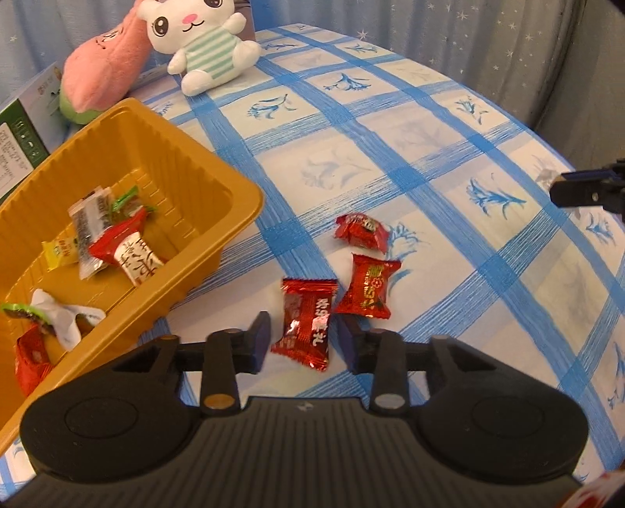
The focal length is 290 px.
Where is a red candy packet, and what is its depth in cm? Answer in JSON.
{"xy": [302, 342], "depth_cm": 15.6}
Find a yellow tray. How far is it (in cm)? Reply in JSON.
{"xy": [205, 201], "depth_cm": 17.7}
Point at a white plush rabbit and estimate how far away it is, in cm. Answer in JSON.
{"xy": [194, 30], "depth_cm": 27.1}
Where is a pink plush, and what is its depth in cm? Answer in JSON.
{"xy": [100, 71], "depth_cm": 27.7}
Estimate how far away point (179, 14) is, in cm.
24.9
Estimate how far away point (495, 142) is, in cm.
26.4
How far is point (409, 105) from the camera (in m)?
0.298
